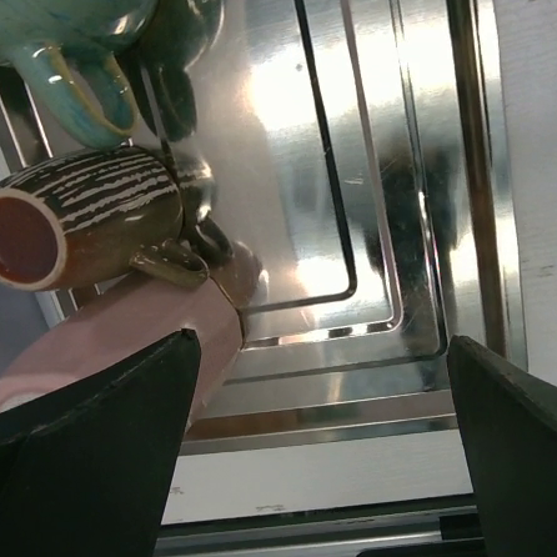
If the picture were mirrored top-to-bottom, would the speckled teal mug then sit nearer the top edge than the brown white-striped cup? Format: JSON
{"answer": "no"}

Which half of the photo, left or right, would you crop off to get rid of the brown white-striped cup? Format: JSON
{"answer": "left"}

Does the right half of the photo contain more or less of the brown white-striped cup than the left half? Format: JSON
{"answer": "less"}

